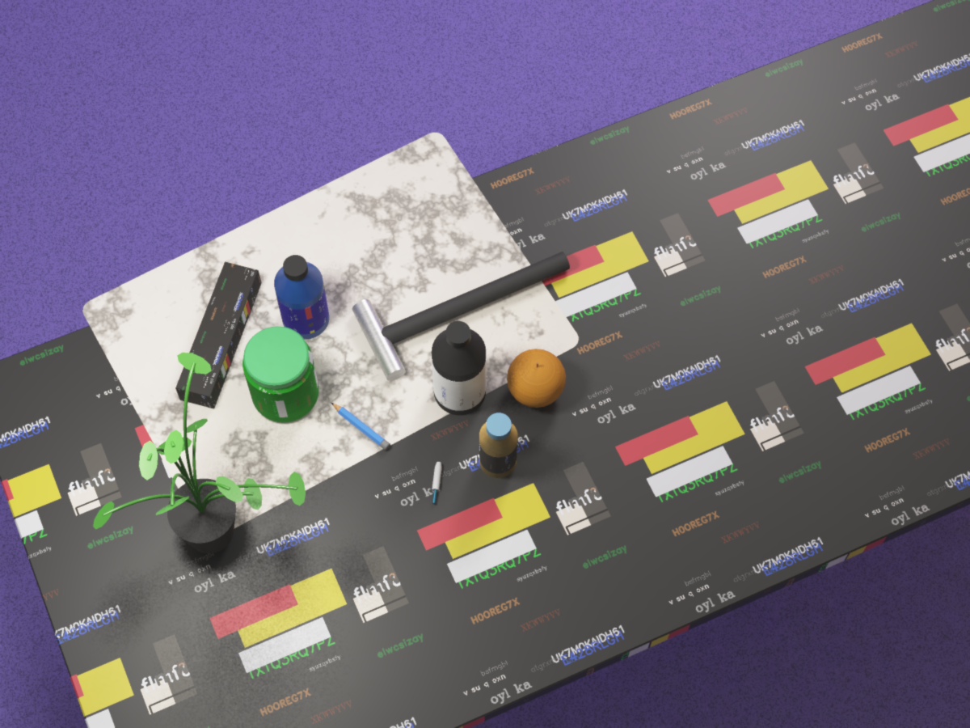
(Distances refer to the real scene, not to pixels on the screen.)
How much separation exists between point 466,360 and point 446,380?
4.6 centimetres

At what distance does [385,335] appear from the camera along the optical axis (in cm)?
220.2

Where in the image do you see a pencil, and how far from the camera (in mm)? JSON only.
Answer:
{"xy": [362, 426], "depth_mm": 2164}

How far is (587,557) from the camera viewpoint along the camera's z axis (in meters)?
2.102

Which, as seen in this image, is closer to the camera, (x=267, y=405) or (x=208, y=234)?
(x=267, y=405)

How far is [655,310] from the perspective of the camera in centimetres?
224.7

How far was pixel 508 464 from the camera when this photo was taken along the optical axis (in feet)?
6.938

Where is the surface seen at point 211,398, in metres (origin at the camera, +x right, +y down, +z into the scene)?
(-0.344, 0.043, 2.158)

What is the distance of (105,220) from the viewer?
3.015 meters

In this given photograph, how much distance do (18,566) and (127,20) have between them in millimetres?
1065

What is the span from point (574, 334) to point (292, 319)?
1.196 feet

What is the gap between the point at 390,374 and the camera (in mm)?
2184

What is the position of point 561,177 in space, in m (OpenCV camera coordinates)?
(0.104, -0.253, 2.332)

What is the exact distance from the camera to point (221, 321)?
219.5 centimetres

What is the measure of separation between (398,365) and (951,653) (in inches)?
42.41

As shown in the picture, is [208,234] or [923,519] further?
[208,234]

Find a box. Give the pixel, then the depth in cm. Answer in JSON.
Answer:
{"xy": [221, 332], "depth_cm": 218.8}

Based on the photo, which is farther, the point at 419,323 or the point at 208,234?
the point at 208,234

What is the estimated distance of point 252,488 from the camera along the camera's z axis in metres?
1.992
